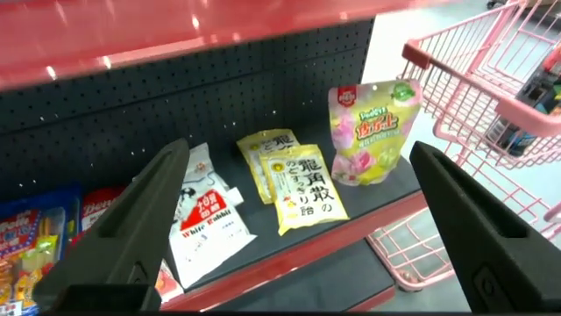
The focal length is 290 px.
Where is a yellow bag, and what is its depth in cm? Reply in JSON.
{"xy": [308, 204], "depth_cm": 52.8}
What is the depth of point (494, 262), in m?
0.078
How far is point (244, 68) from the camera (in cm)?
56.2
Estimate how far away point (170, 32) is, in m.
0.179
